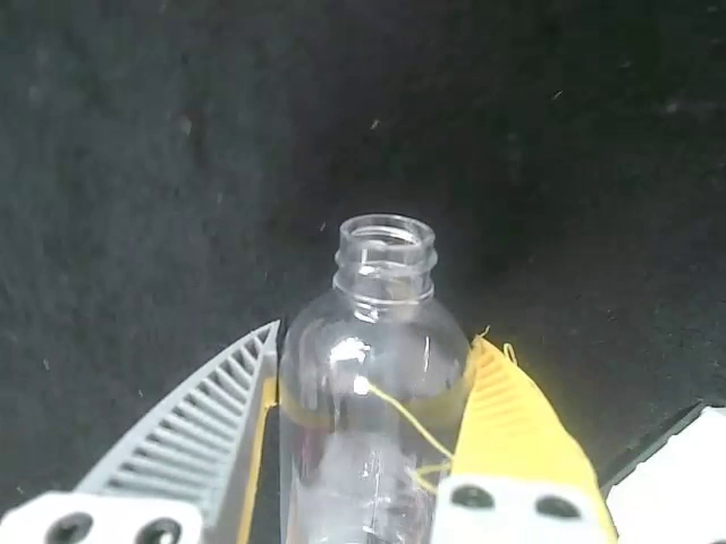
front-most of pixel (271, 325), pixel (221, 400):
pixel (221, 400)
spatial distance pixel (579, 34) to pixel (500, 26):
2 centimetres
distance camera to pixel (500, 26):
12 centimetres
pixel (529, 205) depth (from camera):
14 centimetres
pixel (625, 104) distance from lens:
13 centimetres
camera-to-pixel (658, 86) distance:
13 centimetres
